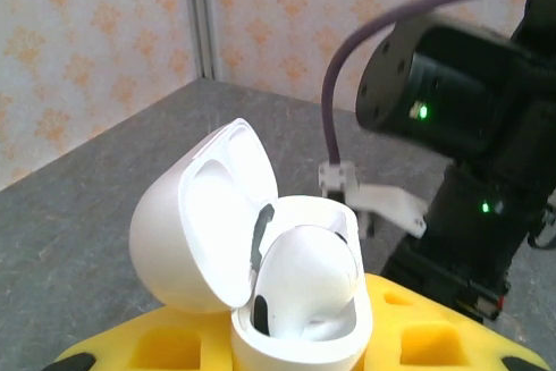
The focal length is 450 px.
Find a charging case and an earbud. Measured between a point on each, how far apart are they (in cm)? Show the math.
Charging case: pixel (193, 221), depth ≈ 6.0 cm
Earbud: pixel (309, 269), depth ≈ 6.4 cm
Difference across the image ≈ 1.7 cm
Depth difference = 6.4 - 6.0 = 0.4 cm
Straight-line distance = √(difference across the image² + depth difference²) = √(1.7² + 0.4²) = 1.7 cm
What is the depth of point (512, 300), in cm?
42.5
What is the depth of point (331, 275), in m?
0.06
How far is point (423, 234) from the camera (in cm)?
27.4
